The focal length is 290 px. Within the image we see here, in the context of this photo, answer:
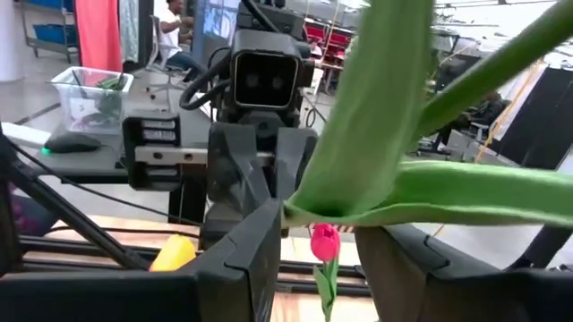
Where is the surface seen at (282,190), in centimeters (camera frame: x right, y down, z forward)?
(-0.5, 1.6, 17.1)

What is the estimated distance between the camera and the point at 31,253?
1.798 ft

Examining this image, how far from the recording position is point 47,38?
4.040 m

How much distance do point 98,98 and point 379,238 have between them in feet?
3.318

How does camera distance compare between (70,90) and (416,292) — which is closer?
(416,292)

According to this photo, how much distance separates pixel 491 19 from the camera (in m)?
4.274

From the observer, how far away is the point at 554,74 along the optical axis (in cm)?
438.8

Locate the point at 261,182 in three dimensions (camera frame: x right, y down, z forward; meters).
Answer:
(-0.019, 0.013, 0.183)

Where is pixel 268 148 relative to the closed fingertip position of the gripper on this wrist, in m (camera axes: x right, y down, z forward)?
(-0.028, -0.029, 0.110)

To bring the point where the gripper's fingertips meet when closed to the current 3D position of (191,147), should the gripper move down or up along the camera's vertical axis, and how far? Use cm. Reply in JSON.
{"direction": "up", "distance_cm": 3.0}

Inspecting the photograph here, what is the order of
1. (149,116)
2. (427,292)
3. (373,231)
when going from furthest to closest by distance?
(149,116)
(373,231)
(427,292)

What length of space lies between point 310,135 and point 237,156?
57 millimetres

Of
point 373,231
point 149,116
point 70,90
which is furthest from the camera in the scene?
point 70,90

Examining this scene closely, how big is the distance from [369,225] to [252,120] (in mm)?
157

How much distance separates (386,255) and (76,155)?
36.05 inches

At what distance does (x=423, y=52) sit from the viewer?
67 millimetres

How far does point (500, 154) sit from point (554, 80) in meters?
1.376

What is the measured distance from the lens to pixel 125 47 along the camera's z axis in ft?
13.845

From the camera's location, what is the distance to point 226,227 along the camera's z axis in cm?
53.3

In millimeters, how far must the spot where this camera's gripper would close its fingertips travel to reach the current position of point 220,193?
119

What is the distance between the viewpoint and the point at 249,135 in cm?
20.0

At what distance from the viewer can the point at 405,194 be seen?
8.7 cm

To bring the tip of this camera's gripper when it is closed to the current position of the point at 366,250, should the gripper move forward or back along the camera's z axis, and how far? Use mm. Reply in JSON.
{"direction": "back", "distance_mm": 19}

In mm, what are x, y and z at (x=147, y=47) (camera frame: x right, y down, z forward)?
(-2219, -1763, 4407)

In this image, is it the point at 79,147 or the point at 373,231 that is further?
the point at 79,147

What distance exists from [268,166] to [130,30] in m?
5.009
